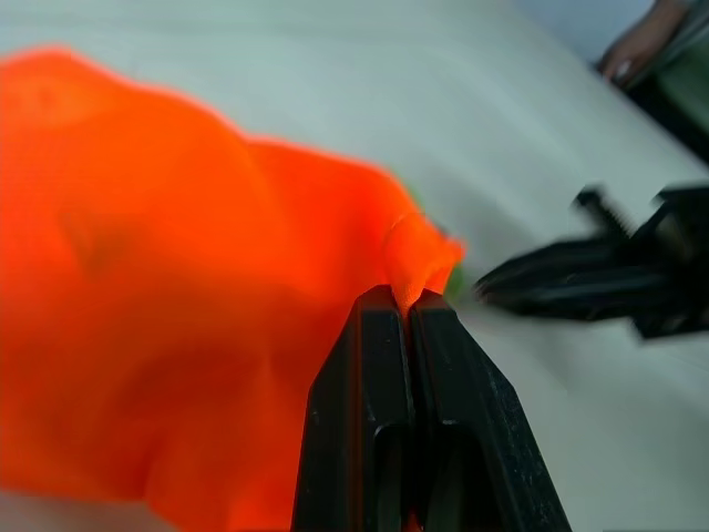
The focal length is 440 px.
what's the real distance pixel x=685, y=313 to pixel x=399, y=264
A) 9.7 in
B) 5.3 in
Answer:
B
Find the distance between pixel x=685, y=313 and the camera.
A) 6.4 in
B) 3.0 in
Answer:
A
Need the farther of pixel x=656, y=75 and pixel x=297, y=491 from the camera.
A) pixel x=297, y=491
B) pixel x=656, y=75
Answer:
B
Work out how far pixel x=399, y=264 is from the camera's viewpoint.
A) 6.3 in
B) 3.6 in
Answer:
B
Pixel x=489, y=422 closer than 5.5 in to the lens?
A) Yes
B) No
Answer:
A
